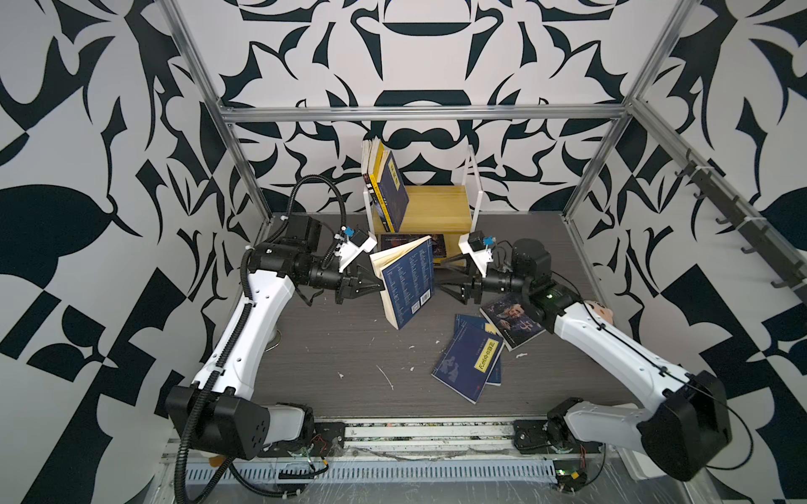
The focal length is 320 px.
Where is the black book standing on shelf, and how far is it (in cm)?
(368, 181), 76.4 cm
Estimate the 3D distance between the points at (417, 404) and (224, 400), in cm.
53.3
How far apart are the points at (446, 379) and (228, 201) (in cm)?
86.5
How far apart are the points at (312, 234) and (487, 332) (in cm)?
58.5
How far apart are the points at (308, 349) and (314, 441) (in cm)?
23.5
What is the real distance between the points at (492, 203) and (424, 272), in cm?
67.0
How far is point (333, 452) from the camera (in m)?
0.73
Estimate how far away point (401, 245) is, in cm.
64.7
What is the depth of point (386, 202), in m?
0.82
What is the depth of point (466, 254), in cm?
63.4
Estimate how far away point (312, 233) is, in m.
0.61
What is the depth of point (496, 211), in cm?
128.4
